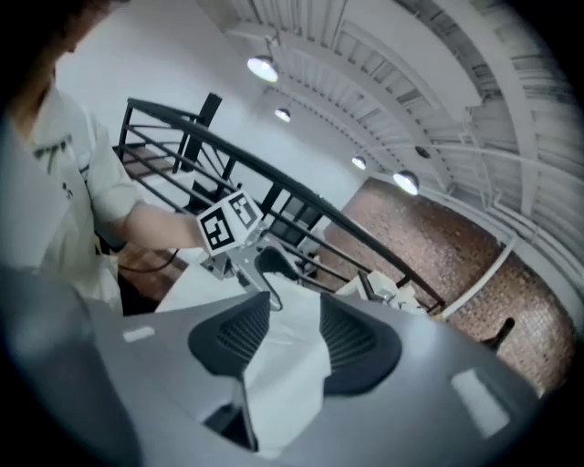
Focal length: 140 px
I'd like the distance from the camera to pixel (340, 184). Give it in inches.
I'd estimate 231.5 in.
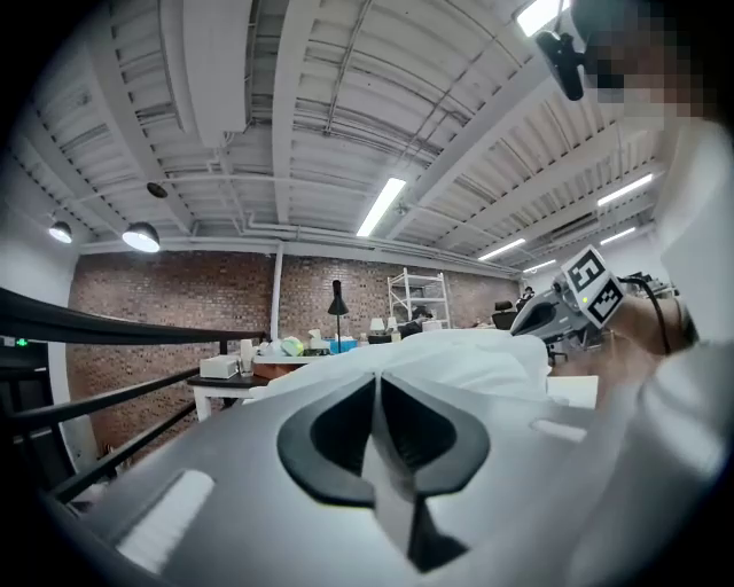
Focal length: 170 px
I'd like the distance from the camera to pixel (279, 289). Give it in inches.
I'd estimate 105.4 in.
